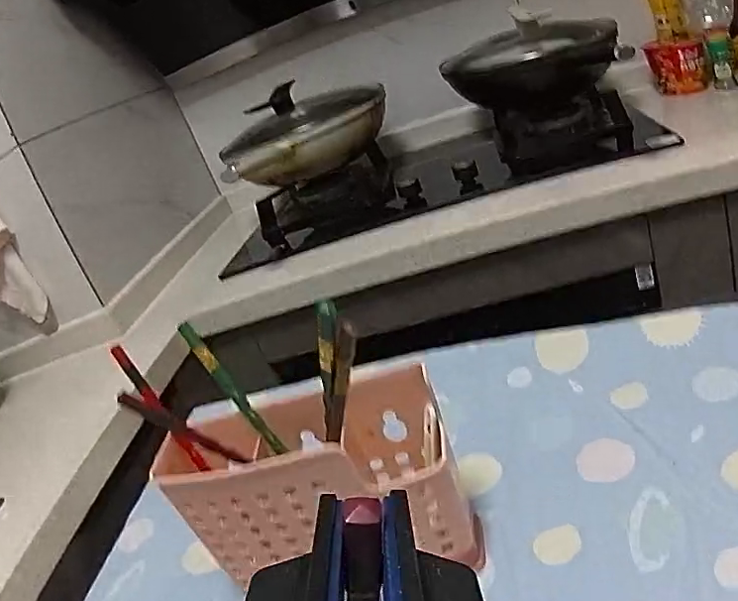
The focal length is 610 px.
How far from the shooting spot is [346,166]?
3.557ft

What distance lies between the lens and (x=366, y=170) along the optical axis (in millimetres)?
1098

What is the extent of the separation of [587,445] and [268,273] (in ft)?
1.95

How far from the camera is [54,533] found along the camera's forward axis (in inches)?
21.16

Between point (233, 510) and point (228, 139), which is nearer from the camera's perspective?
point (233, 510)

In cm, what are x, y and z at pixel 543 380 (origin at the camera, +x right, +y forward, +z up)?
(16.1, 54.7, -7.2)

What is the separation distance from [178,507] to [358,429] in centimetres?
13.2

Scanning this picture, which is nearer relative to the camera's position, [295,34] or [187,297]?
[187,297]

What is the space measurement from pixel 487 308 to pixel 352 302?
0.627ft

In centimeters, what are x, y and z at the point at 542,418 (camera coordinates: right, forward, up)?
(14.9, 50.6, -9.9)

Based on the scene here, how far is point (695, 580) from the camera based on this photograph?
1.020 feet

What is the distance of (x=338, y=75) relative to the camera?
1.29m

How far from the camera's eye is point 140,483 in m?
0.69

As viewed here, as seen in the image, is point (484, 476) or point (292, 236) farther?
point (292, 236)

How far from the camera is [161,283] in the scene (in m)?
1.08

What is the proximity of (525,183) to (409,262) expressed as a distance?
0.689ft

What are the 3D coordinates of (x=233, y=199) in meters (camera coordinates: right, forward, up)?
(-0.324, 1.445, 0.245)

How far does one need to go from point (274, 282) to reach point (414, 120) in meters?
0.61

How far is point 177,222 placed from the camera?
4.025ft

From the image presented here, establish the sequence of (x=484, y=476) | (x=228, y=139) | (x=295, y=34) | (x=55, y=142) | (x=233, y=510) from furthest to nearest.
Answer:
(x=228, y=139) > (x=295, y=34) > (x=55, y=142) > (x=484, y=476) > (x=233, y=510)

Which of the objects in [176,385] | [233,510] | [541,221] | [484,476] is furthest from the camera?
[176,385]

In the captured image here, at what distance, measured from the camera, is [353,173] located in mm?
1100

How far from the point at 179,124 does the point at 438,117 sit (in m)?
0.59
